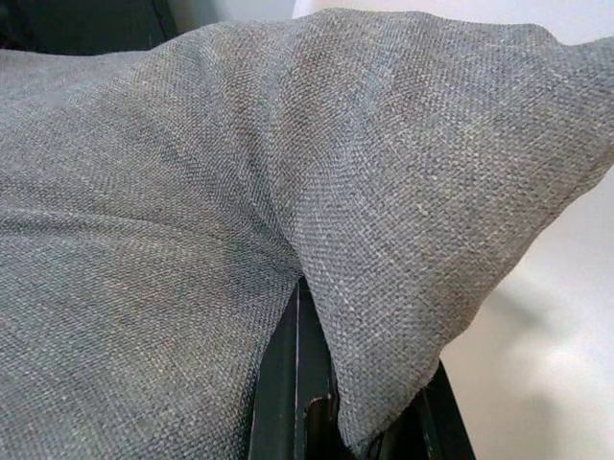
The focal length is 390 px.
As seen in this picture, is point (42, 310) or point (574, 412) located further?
point (574, 412)

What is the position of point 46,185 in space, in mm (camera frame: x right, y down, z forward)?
(-74, -11, 110)

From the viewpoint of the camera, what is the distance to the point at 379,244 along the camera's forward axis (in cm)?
6.3

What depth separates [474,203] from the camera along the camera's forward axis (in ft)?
0.20

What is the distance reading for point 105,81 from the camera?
12.4cm

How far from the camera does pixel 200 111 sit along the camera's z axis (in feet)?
0.36

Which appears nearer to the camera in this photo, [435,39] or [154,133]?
[435,39]

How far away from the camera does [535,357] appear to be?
30.7 cm

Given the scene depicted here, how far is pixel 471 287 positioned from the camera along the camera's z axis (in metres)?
0.06

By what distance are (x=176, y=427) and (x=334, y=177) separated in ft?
0.18

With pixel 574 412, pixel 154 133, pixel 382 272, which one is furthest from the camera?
pixel 574 412

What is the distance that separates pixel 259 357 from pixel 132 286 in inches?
1.38

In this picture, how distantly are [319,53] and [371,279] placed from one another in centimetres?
6.1

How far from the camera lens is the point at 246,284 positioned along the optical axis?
101 mm

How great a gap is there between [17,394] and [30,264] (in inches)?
1.33

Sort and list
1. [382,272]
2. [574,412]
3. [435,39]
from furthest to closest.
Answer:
[574,412], [435,39], [382,272]

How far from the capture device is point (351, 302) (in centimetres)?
6.3

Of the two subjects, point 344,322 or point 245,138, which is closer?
point 344,322

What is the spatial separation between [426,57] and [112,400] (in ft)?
0.30

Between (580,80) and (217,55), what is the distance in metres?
0.09

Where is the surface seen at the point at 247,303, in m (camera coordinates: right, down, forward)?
(-0.015, 0.019, 0.097)

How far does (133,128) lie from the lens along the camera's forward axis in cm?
11.5

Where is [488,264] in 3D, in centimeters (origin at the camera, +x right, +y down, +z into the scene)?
(2.9, 0.6, 6.1)
